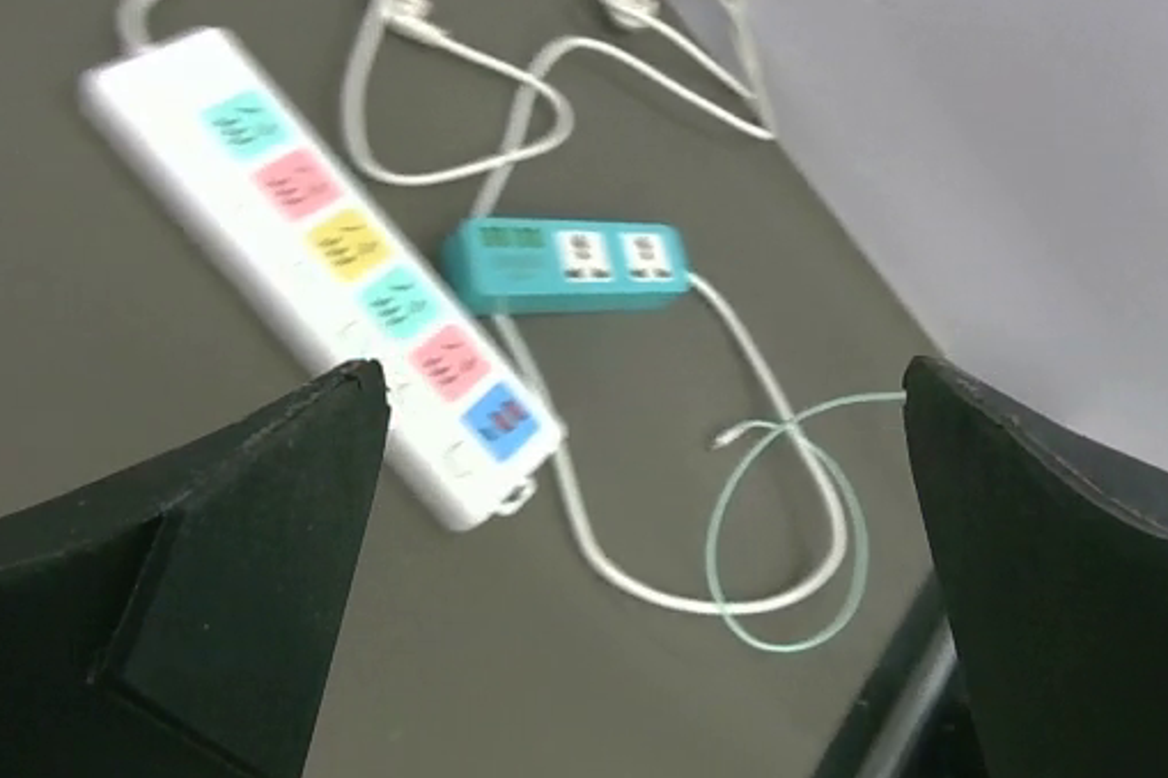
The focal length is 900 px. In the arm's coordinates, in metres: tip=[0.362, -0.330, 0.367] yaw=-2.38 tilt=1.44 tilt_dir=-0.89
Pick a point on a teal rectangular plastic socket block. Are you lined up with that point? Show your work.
Teal rectangular plastic socket block: at (510, 265)
Going straight down, the gripper lands at: (268, 652)
Gap right in the picture ≈ 0.084 m
Gap up in the picture ≈ 0.211 m
Picture right, in the arm's axes = (cos(yaw), sin(yaw)) = (cos(-2.38), sin(-2.38)) = (-0.724, -0.690)
Picture up, in the arm's axes = (-sin(yaw), cos(yaw)) = (0.690, -0.724)
Move = gap right × picture right + gap up × picture up = 0.084 × (-0.724, -0.690) + 0.211 × (0.690, -0.724) = (0.085, -0.211) m
Goal = tip + move = (0.362, -0.330) + (0.085, -0.211) = (0.447, -0.541) m
Distance to move = √(0.085² + (-0.211)²) = 0.227 m
Lined up (within 0.02 m)? 0.227 ≥ 0.02, so no
